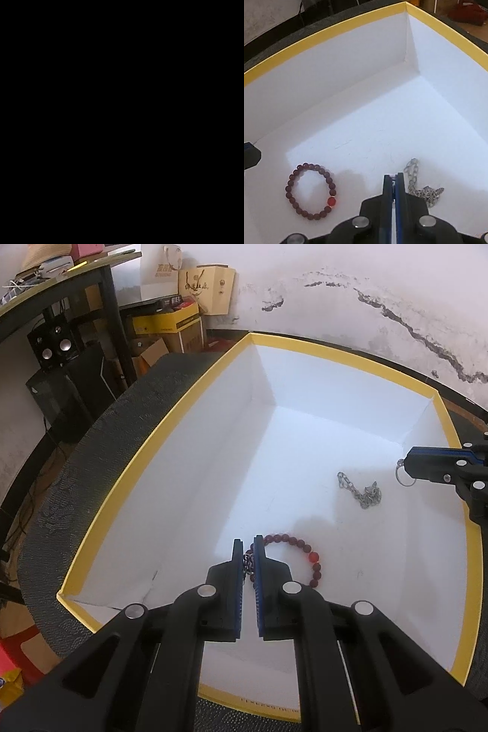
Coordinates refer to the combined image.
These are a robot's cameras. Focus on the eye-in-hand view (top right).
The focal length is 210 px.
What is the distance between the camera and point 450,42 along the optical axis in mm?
202

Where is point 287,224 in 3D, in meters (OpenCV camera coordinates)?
(-0.095, 0.116, 0.208)

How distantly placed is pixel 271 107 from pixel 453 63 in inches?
8.92

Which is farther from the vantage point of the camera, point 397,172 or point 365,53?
point 365,53

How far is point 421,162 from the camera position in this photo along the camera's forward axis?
0.229 meters

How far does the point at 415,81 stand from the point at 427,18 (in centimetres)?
10.1

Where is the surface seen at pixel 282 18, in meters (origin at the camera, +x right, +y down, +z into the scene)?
(-0.541, -0.647, 1.115)

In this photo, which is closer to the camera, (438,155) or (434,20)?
(434,20)

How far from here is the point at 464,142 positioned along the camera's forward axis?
23.4 cm

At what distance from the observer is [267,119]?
0.256m

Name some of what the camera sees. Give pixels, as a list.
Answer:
- dark red bead bracelet (312, 193)
- silver chain (429, 194)

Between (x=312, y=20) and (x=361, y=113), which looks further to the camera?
(x=312, y=20)

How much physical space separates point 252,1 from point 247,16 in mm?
98

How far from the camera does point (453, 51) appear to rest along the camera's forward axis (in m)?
0.203

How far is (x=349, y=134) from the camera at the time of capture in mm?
261

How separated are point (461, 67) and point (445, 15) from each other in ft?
3.987

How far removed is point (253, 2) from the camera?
924 mm

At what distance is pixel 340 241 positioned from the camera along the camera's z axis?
0.219ft
